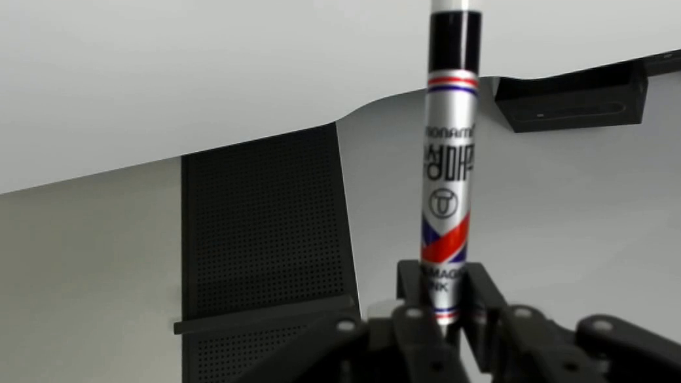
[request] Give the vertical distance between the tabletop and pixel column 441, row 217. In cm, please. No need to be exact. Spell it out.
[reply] Twenty-nine centimetres
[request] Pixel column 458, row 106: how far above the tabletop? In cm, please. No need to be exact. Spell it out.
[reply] Twenty-six centimetres
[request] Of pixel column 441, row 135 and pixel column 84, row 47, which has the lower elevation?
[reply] Pixel column 84, row 47
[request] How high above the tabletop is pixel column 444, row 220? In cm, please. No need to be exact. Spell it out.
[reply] Twenty-nine centimetres
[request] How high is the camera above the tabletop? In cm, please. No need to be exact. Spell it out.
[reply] Thirty-four centimetres
